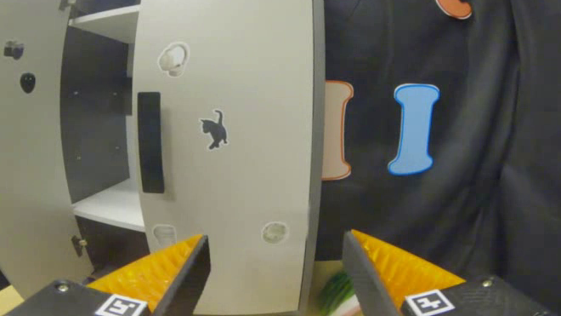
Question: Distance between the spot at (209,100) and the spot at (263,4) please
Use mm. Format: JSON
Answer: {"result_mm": 187}

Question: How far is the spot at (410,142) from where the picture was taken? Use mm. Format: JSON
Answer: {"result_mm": 776}

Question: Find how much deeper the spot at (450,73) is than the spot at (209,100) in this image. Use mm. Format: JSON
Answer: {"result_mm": 318}

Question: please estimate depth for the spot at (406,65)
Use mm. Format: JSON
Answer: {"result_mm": 702}

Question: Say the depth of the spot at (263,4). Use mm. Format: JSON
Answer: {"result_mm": 351}

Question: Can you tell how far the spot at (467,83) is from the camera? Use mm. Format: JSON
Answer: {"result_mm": 714}

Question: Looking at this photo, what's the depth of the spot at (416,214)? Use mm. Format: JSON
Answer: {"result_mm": 854}

